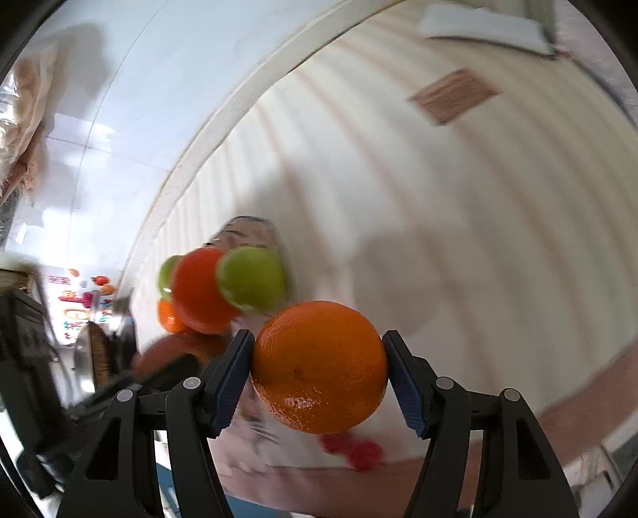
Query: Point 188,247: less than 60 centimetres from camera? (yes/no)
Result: yes
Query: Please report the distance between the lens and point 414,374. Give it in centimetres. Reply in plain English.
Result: Looks like 7.7 centimetres.
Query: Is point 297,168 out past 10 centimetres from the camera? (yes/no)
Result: yes
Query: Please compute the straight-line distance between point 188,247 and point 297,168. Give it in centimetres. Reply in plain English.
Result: It's about 24.1 centimetres.
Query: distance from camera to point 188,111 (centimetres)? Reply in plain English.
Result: Point 188,111 sits about 29.2 centimetres away.
